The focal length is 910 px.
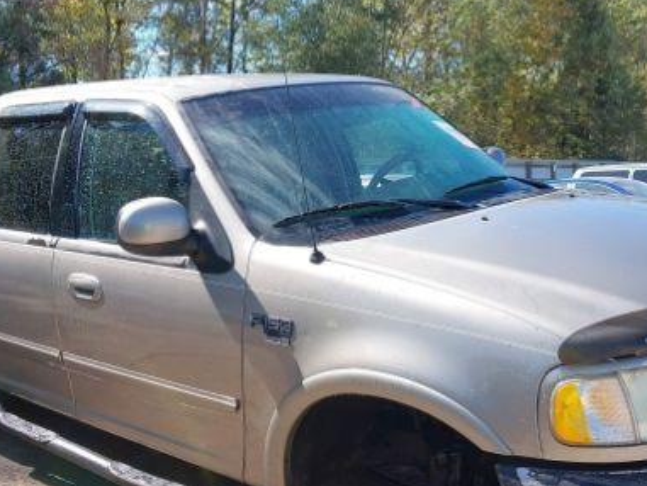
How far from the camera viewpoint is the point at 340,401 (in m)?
3.14

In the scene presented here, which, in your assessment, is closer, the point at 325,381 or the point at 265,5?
the point at 325,381

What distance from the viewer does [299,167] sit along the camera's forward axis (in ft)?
12.0

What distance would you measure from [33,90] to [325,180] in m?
2.05

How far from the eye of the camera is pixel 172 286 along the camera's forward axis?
352 centimetres

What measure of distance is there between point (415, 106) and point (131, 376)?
193 centimetres

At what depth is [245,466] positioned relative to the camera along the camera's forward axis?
3383 millimetres

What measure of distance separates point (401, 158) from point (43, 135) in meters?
1.78

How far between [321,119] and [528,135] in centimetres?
3261

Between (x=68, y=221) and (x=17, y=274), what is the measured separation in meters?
0.40

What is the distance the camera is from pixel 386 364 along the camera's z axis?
2847 mm

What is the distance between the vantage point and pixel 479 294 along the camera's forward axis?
9.03 ft

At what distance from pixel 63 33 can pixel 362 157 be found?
23.1 metres

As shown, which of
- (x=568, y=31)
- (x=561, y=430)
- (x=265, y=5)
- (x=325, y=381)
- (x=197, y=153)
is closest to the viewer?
(x=561, y=430)

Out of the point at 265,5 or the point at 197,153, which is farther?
the point at 265,5

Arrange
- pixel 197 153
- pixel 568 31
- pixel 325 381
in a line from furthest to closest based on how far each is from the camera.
1. pixel 568 31
2. pixel 197 153
3. pixel 325 381

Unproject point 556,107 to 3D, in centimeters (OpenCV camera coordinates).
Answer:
(874, -504, 3465)

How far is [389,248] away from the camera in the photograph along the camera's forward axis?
310cm

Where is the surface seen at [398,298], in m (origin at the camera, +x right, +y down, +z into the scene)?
(0.24, 0.17, 2.87)

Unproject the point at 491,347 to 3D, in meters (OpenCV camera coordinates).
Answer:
(0.49, 0.30, 2.64)

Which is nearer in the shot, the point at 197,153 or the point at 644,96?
the point at 197,153

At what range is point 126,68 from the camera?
93.5 feet

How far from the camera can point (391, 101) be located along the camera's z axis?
175 inches
